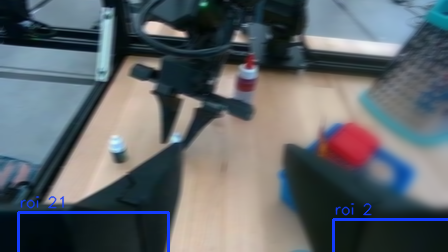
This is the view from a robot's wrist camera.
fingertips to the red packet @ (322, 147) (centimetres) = 24.2
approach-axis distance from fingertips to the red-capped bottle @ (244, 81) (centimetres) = 30.6
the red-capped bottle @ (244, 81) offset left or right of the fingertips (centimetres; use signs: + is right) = +4.2
